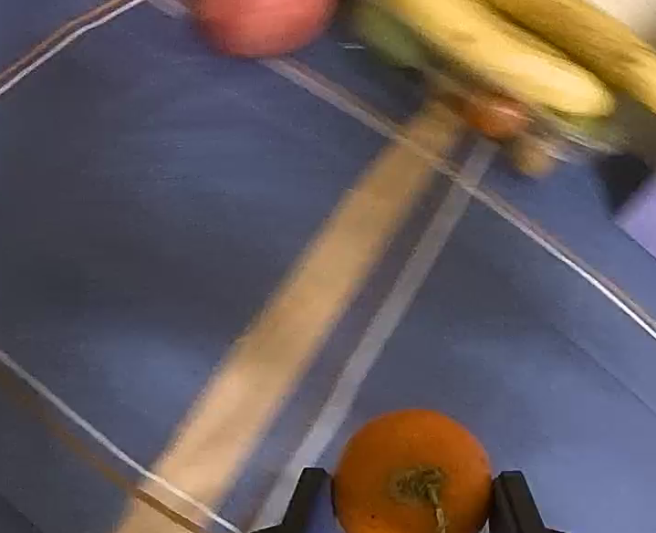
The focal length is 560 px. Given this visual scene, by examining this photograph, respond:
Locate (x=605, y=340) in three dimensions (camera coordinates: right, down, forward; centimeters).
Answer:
(15.4, 3.9, 28.2)

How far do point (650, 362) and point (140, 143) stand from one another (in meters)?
0.304

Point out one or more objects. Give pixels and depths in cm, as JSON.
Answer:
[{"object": "small orange", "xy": [412, 488], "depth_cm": 10.3}]

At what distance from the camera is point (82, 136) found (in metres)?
0.255

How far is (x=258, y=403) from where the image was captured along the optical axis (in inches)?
8.42

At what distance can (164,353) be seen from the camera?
214 mm

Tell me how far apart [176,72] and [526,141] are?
0.204 metres

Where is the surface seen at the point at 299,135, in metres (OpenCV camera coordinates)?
(-0.016, -0.069, 0.292)

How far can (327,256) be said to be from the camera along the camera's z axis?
258 millimetres

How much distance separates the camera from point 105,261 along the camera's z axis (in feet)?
0.743

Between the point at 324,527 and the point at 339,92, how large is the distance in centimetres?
26.7

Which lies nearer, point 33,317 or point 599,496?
point 33,317

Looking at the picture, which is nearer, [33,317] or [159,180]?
[33,317]

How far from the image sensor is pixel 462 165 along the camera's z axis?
1.043ft

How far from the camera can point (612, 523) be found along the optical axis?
0.226 meters

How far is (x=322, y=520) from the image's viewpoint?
10.0 centimetres

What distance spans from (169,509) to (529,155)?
26.9cm

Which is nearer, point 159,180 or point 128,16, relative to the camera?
point 159,180
